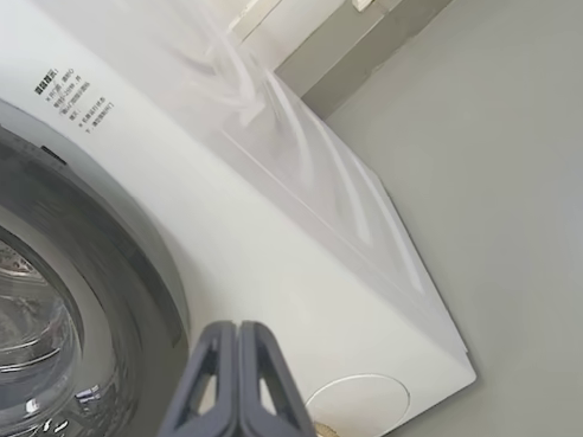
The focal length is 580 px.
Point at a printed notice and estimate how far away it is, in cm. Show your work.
Location: (63, 88)
Endpoints: (46, 72), (101, 121)
Span in the image = sqrt((101 - 46)^2 + (121 - 72)^2) = 74 px
Actual span ≈ 4.5 cm
Depth = focal length * actual span / span in the image = 580 * 4.5 / 74 = 35.3 cm
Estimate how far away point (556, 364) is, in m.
0.508
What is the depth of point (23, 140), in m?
0.352
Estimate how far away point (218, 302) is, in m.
0.472
